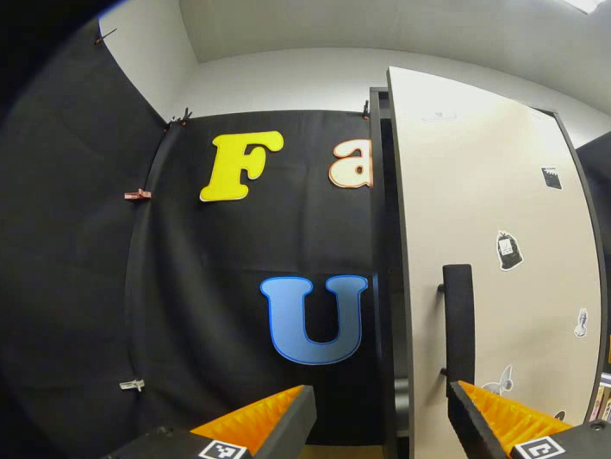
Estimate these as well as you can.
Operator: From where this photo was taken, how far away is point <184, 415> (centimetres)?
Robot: 72.1 centimetres
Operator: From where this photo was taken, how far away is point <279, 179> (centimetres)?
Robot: 93.5 centimetres
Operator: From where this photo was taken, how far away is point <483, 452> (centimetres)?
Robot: 5.1 centimetres
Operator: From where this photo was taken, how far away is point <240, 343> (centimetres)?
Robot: 78.1 centimetres
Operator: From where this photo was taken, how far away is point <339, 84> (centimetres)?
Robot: 120.8 centimetres
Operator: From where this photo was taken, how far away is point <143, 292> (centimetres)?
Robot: 85.1 centimetres
